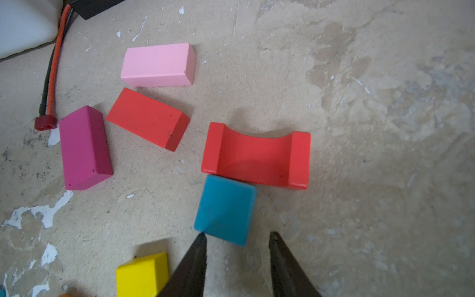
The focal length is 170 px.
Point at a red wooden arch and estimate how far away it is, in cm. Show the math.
Position in the image: (256, 156)
Edges: (204, 150), (309, 161)
Apparent size = √((309 - 204)² + (161 - 150)²) = 106 px
Physical size ≈ 6.0 cm
Depth = focal length · physical size / apparent size = 170 · 6.0 / 106 = 9.6 cm
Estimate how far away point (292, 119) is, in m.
0.127
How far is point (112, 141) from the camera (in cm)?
14.7
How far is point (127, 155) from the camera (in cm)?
14.2
